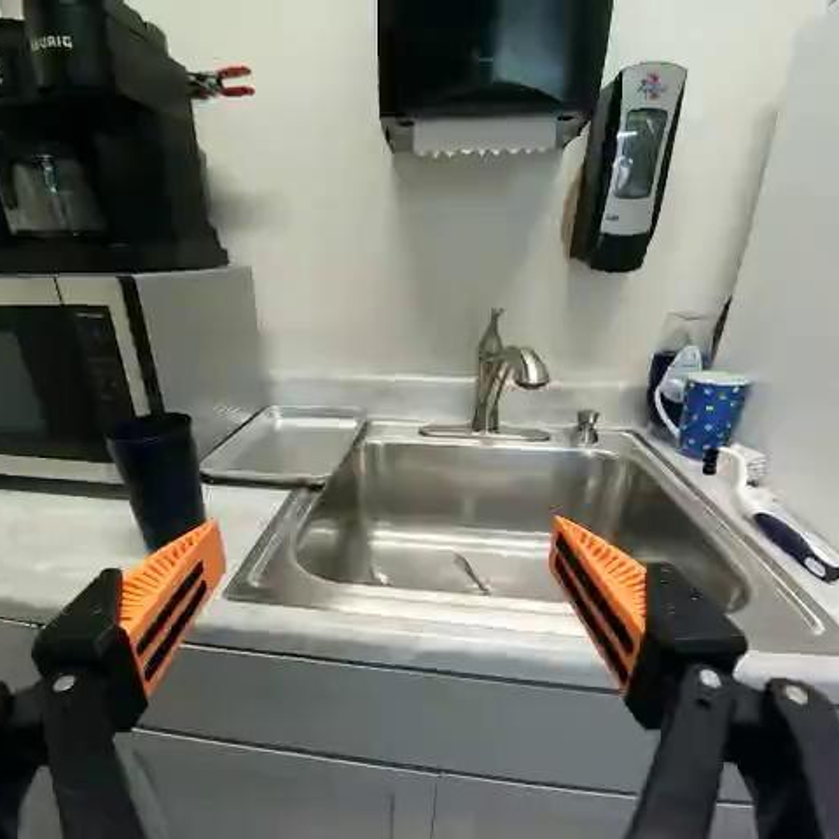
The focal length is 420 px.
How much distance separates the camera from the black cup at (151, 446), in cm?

about 42.9cm

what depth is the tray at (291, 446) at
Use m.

about 0.753m

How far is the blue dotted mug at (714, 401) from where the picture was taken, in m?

about 0.686m

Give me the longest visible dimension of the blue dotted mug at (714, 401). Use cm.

about 14.0cm

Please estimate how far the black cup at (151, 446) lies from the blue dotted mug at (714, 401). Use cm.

about 83.1cm

